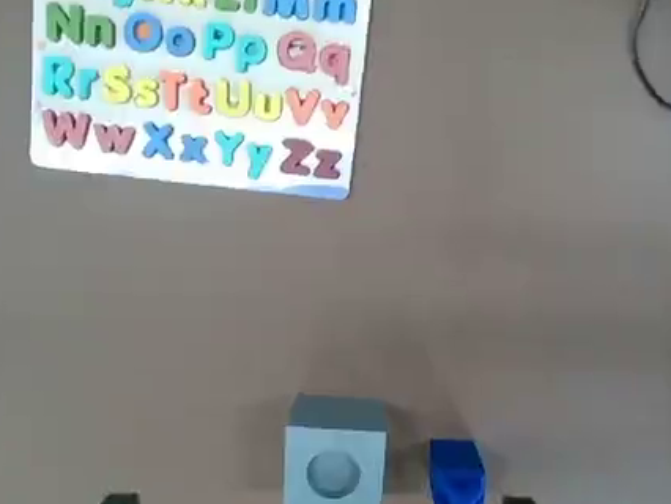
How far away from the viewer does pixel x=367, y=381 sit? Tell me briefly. Looks like 61.1 centimetres.
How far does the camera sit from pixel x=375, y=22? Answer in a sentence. It's about 56.8 centimetres away.
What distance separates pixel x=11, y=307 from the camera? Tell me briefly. 61.7 centimetres from the camera.
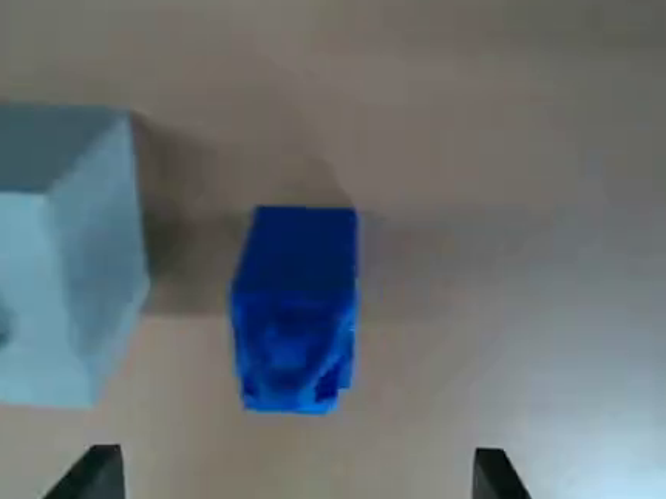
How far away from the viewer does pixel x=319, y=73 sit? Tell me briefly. Looks like 23.7 centimetres.
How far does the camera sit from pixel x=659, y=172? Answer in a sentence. It's about 25.4 centimetres away.
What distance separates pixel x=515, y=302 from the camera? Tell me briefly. 29.0 centimetres from the camera.
